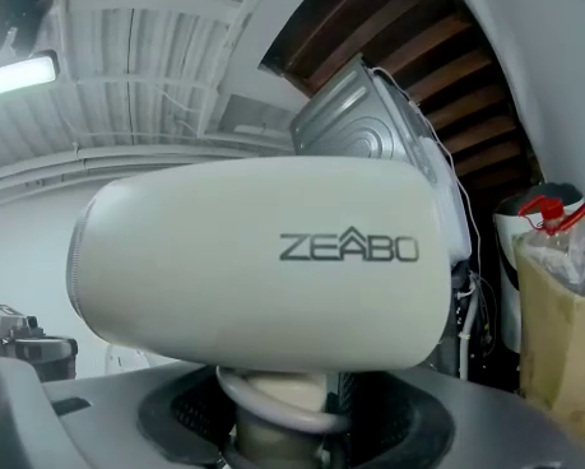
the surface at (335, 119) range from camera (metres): 0.714
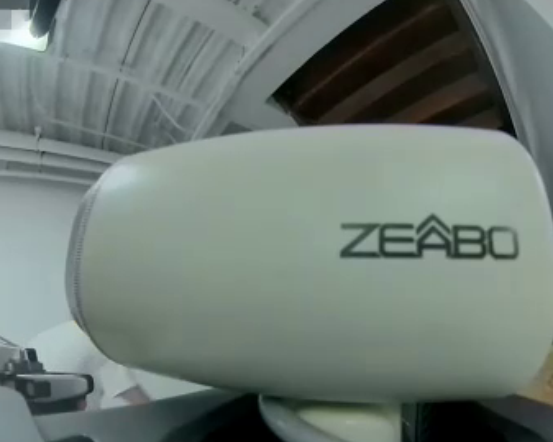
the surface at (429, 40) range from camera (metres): 1.138
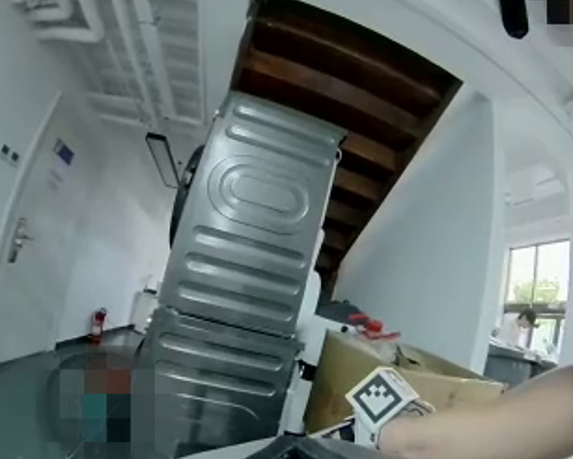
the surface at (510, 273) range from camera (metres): 4.168
